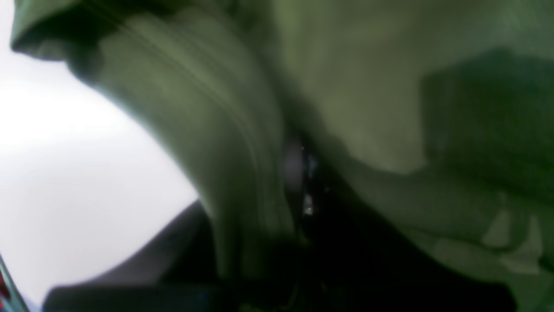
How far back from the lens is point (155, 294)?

Roughly 3.8 cm.

